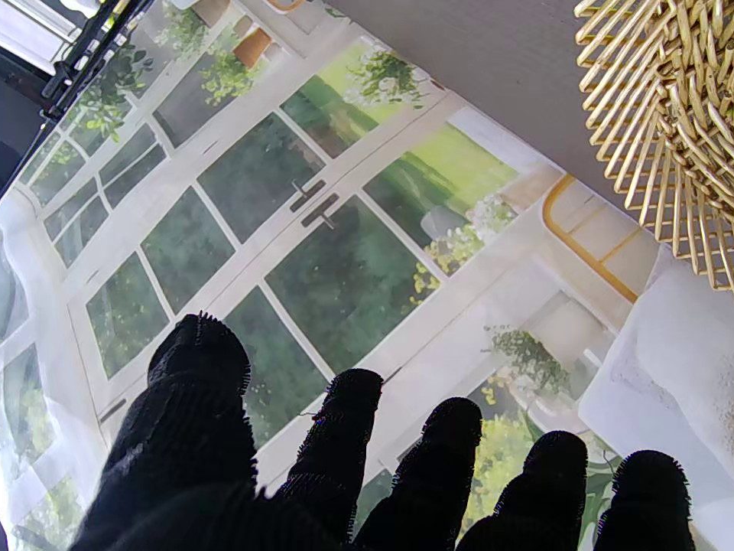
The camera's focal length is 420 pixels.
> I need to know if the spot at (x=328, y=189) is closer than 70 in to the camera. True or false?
true
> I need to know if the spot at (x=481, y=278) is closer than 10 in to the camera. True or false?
false
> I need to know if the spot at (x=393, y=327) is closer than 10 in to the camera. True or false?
false
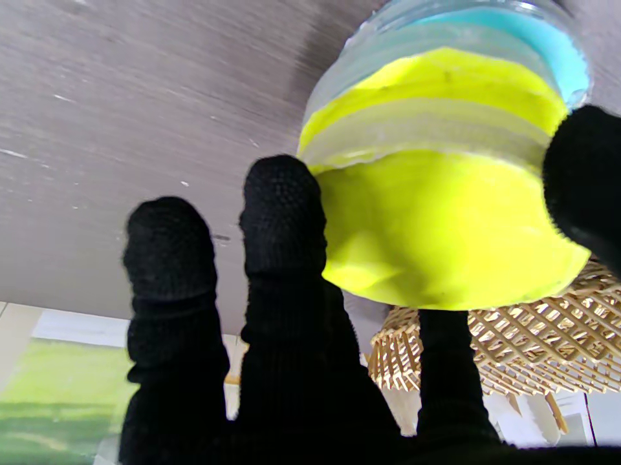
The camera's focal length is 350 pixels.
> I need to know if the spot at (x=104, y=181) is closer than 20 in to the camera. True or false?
true
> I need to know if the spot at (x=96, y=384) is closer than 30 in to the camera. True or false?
true
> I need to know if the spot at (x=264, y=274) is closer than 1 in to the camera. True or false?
false
